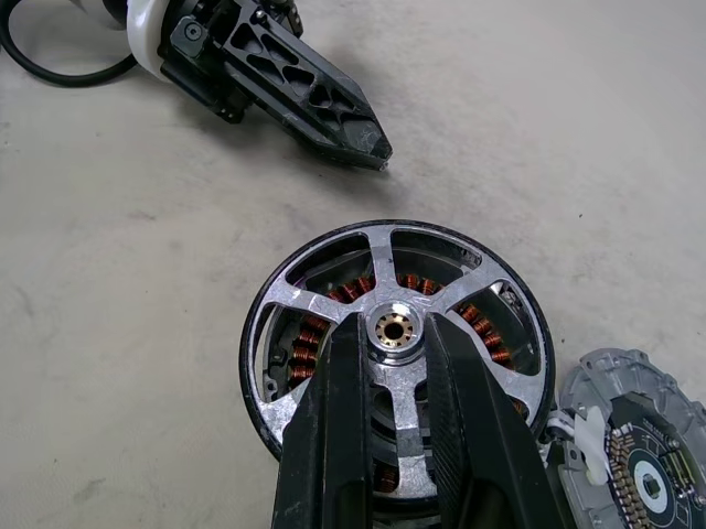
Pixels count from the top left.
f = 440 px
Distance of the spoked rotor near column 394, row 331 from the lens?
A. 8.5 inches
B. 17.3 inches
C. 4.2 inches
C
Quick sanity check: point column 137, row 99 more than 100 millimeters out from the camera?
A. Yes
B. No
A
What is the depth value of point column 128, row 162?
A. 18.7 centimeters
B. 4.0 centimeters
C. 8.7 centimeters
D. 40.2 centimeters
A
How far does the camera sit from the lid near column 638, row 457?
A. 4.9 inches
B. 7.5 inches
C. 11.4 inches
A
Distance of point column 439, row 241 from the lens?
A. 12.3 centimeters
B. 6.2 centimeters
A
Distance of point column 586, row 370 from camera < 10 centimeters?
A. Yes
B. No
B
